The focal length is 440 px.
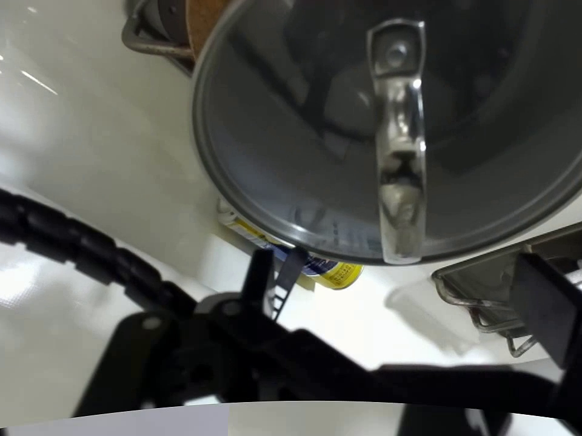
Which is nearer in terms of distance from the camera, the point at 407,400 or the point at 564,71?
the point at 407,400

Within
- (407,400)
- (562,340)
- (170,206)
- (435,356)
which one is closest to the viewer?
(407,400)

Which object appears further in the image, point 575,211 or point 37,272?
point 575,211

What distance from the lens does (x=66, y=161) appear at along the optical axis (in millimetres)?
323

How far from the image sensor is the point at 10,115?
0.299 meters

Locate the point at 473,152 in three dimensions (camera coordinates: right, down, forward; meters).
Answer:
(0.092, -0.033, 0.221)

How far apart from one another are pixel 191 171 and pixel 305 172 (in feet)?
0.529

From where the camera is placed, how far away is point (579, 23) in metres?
0.148

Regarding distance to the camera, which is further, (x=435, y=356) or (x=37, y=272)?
(x=435, y=356)

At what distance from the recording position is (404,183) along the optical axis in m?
0.145

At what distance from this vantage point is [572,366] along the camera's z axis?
0.085 meters

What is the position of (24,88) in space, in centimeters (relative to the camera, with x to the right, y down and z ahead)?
(-17.3, -8.4, 29.7)

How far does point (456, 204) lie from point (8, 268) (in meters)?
0.229

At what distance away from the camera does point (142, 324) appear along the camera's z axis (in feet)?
0.350

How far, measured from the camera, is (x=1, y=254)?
226mm

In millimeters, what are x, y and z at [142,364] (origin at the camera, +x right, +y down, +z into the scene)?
(-31, 31, 94)

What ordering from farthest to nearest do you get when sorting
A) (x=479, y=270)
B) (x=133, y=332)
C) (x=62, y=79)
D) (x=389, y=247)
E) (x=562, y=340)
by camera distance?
(x=479, y=270), (x=62, y=79), (x=389, y=247), (x=562, y=340), (x=133, y=332)

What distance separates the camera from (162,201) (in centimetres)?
36.1

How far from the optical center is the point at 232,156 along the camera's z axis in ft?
0.666

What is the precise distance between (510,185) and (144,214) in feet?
0.877

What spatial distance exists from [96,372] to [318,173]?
154mm

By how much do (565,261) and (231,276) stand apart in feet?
1.066

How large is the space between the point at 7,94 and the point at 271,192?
0.653 feet
